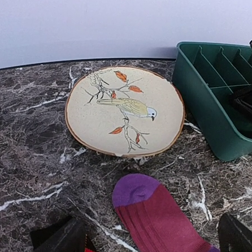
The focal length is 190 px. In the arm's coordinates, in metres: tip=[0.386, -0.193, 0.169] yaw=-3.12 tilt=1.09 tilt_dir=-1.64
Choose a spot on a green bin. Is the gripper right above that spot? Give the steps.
Green bin: pixel (220, 134)
Going straight down, the gripper lands at: (129, 244)
Gap right in the picture ~ 0.127 m
Gap up in the picture ~ 0.148 m
Picture right, in the arm's axes = (cos(yaw), sin(yaw)) = (cos(-3.12), sin(-3.12)) = (-1.000, -0.022)
Picture up, in the arm's axes = (-sin(yaw), cos(yaw)) = (0.022, -1.000)
Move = gap right * picture right + gap up * picture up = 0.127 * (-1.000, -0.022) + 0.148 * (0.022, -1.000) = (-0.124, -0.151) m
Goal = tip + move = (0.386, -0.193) + (-0.124, -0.151) = (0.262, -0.344) m
Distance to move = sqrt((-0.124)**2 + (-0.151)**2) = 0.195 m
Lined up (within 0.02 m)? 0.195 >= 0.02, so no
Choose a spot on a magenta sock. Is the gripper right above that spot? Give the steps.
Magenta sock: pixel (158, 224)
Going straight down, the gripper lands at: (129, 244)
Gap right in the picture ~ 0.037 m
Gap up in the picture ~ 0.026 m
Picture right, in the arm's axes = (cos(yaw), sin(yaw)) = (cos(-3.12), sin(-3.12)) = (-1.000, -0.022)
Picture up, in the arm's axes = (-sin(yaw), cos(yaw)) = (0.022, -1.000)
Move = gap right * picture right + gap up * picture up = 0.037 * (-1.000, -0.022) + 0.026 * (0.022, -1.000) = (-0.036, -0.027) m
Goal = tip + move = (0.386, -0.193) + (-0.036, -0.027) = (0.350, -0.220) m
Distance to move = sqrt((-0.036)**2 + (-0.027)**2) = 0.045 m
Lined up (within 0.02 m)? 0.045 >= 0.02, so no
